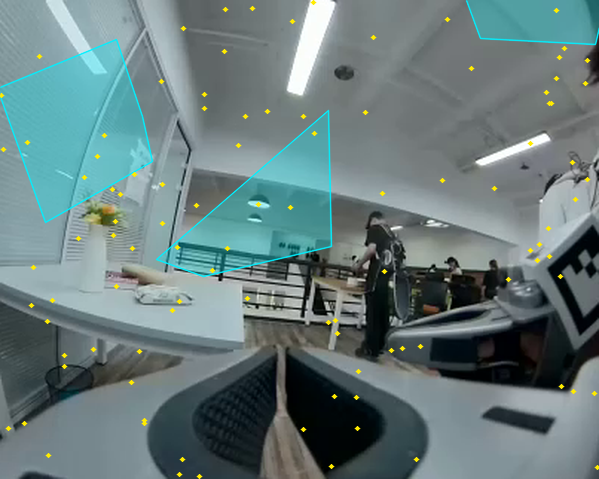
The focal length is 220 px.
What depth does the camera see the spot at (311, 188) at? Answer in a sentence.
In this image, the depth of the spot at (311, 188) is roughly 3.6 m.

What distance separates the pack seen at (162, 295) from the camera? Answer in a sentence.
The estimated depth of the pack seen at (162, 295) from the camera is 0.7 m.

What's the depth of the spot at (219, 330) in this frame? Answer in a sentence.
The estimated depth of the spot at (219, 330) from the camera is 0.6 m.

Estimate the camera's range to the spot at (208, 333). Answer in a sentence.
The spot at (208, 333) lies at roughly 0.5 m from the camera.

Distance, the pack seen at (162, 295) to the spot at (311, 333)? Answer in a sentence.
The pack seen at (162, 295) and the spot at (311, 333) sit about 2.8 m from each other.

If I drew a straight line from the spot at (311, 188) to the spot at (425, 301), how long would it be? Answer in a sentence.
The spot at (311, 188) and the spot at (425, 301) sit about 2.7 m from each other.

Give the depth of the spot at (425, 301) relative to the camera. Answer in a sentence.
The spot at (425, 301) has a depth from the camera of 3.6 m.

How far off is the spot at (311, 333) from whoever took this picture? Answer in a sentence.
The spot at (311, 333) appears at a camera distance of 3.1 m.

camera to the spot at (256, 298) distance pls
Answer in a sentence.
From where the picture was taken, the spot at (256, 298) is about 3.6 m away.

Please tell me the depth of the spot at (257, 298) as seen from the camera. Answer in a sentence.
The z-distance from the camera to the spot at (257, 298) is 3.6 m.

